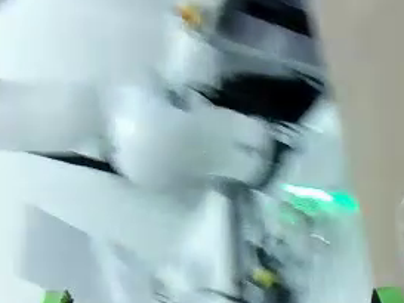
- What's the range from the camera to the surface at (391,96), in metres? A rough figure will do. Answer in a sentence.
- In camera coordinates, the surface at (391,96) has a depth of 0.59 m.
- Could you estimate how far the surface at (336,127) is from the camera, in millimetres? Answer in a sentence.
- The surface at (336,127) appears at a camera distance of 929 mm.
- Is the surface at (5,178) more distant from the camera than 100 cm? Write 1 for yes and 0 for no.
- 1
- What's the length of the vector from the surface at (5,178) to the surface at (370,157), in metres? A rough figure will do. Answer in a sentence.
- The actual distance between the surface at (5,178) and the surface at (370,157) is close to 2.25 m.
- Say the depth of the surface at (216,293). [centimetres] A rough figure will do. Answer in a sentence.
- The camera is separated from the surface at (216,293) by 122 cm.
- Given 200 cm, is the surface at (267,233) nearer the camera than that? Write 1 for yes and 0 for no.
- 1
